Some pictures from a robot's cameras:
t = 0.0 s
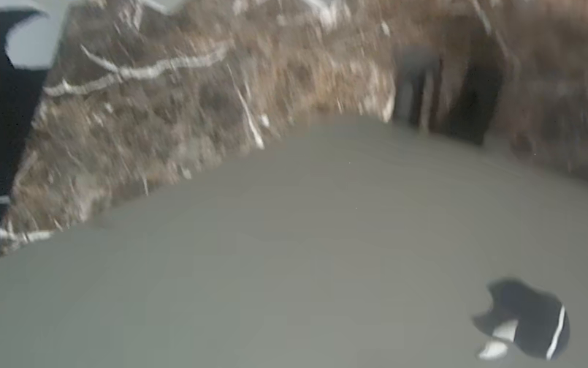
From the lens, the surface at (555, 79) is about 32.3 cm away.
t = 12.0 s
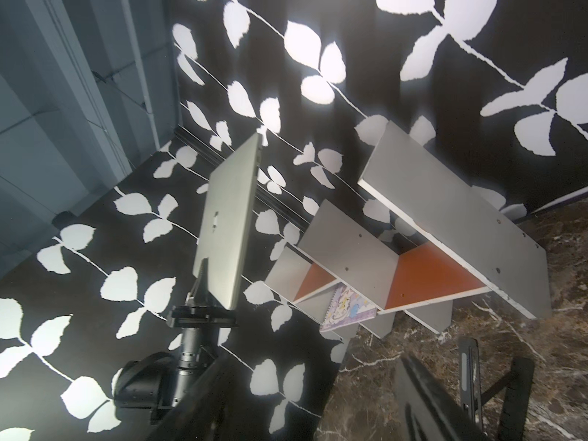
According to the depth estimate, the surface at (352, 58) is 48.1 cm from the camera.
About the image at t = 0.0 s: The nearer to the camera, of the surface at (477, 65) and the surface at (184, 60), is the surface at (477, 65).
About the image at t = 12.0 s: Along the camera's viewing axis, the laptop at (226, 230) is 34.8 cm out.
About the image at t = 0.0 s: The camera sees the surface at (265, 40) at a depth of 50.7 cm.
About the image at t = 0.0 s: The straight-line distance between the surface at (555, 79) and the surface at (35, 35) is 65.7 cm.
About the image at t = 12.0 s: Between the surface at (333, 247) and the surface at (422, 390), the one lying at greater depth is the surface at (333, 247).
